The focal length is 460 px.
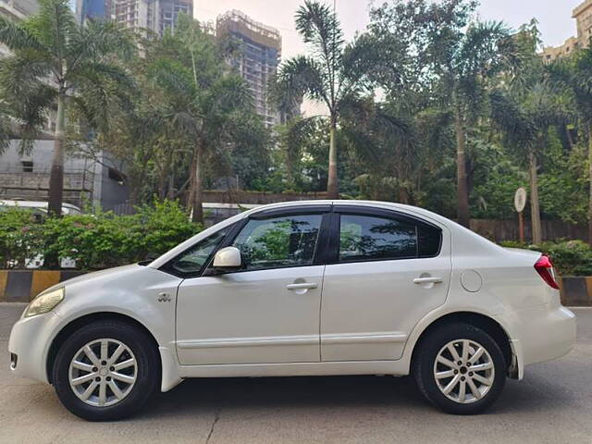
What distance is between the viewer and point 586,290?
8961 millimetres

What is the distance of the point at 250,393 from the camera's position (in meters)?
3.88

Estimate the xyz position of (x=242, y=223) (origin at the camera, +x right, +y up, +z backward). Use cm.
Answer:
(-42, -1, -365)

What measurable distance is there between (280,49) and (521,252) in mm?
64982

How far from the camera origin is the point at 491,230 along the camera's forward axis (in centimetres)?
2556

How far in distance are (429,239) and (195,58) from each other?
30.5m

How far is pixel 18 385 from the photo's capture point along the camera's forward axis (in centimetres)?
402

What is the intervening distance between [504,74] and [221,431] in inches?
616

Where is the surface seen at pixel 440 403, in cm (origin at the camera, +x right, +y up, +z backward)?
(105, -132, -336)

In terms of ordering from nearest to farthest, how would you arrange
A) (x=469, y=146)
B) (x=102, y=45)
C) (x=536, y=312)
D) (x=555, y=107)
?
(x=536, y=312) → (x=102, y=45) → (x=555, y=107) → (x=469, y=146)

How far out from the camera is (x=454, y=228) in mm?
3682

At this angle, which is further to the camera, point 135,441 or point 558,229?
point 558,229

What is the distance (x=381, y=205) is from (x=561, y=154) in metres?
26.6

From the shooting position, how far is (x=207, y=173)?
68.3 feet

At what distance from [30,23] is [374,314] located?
1386 centimetres

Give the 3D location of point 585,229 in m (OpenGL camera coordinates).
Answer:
(16.37, -0.44, -26.20)

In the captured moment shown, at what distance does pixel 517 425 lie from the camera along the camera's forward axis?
3.23 metres

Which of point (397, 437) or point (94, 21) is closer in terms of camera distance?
point (397, 437)

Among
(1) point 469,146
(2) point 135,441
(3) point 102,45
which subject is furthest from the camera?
(1) point 469,146

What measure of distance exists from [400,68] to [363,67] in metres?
1.20

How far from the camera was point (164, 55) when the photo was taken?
1161 inches

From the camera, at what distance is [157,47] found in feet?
97.9
